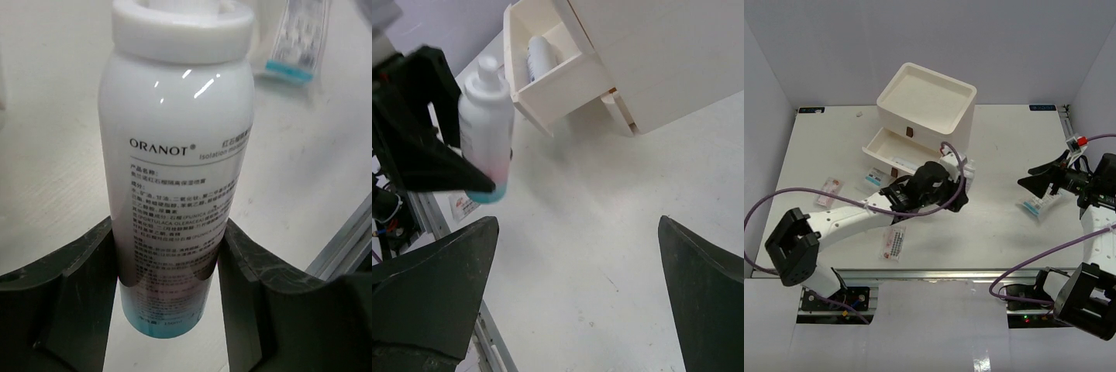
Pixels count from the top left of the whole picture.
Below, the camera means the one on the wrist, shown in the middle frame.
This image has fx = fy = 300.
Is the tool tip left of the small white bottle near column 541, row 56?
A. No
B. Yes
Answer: A.
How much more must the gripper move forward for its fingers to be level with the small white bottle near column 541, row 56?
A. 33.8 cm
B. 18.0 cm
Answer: A.
